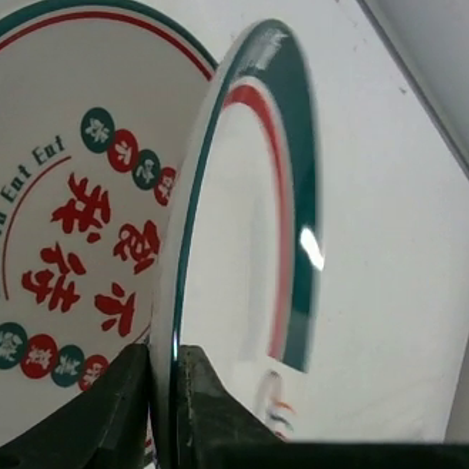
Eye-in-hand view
[request] Determine whether the flat printed plate @ (7, 274) is within 0.05 metres of the end-effector fingertips.
[reply] no
